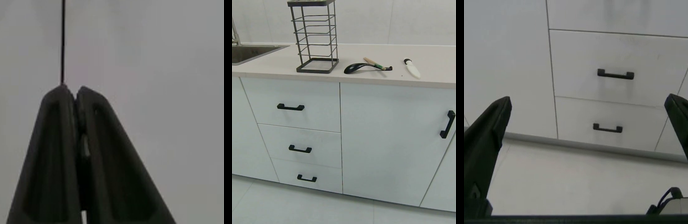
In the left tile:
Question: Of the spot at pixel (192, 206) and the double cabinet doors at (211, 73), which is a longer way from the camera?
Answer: spot at pixel (192, 206)

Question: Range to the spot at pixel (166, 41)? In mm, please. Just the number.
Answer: 451

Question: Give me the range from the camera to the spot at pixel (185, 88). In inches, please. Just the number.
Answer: 19.3

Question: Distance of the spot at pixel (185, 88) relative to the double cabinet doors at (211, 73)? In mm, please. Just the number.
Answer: 33

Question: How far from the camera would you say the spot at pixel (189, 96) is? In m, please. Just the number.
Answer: 0.496

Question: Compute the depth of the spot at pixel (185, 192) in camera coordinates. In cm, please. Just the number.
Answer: 60.5

